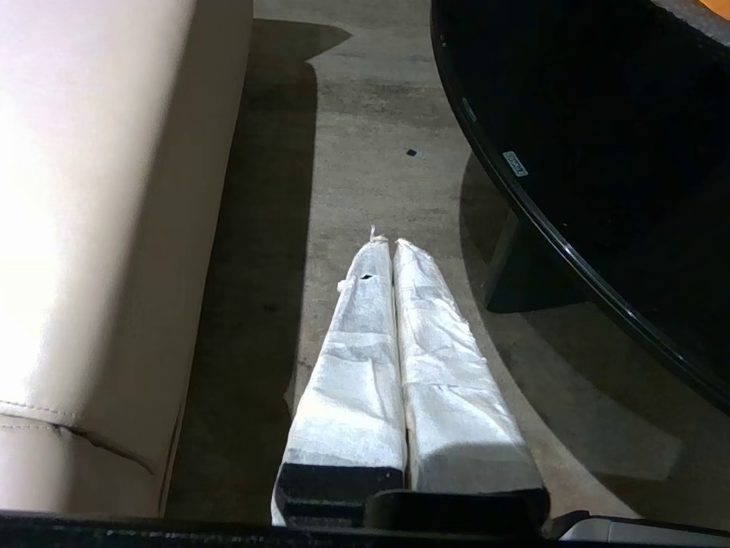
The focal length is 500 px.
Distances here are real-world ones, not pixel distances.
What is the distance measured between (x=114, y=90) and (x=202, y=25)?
162 millimetres

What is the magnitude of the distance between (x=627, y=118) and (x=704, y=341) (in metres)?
0.206

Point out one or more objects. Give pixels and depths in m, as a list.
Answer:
- beige sofa (9, 229): 0.312 m

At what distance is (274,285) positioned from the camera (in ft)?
2.621

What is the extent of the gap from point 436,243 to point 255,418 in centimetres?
41.7

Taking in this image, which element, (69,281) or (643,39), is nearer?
(69,281)

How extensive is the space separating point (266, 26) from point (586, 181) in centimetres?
98.0

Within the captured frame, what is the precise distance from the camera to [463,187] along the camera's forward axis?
939 millimetres

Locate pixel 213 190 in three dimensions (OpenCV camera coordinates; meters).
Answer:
(-0.185, -0.101, 0.592)

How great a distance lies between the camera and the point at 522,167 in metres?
0.387

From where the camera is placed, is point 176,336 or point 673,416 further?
point 673,416

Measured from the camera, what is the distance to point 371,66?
3.588 ft

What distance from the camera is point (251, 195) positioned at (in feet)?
2.904

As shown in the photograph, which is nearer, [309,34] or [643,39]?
[643,39]

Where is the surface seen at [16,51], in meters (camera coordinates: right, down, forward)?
(-0.281, -0.179, 0.385)

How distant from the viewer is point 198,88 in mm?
495

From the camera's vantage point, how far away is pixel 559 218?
364 mm

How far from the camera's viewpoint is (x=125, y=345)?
33.7 cm
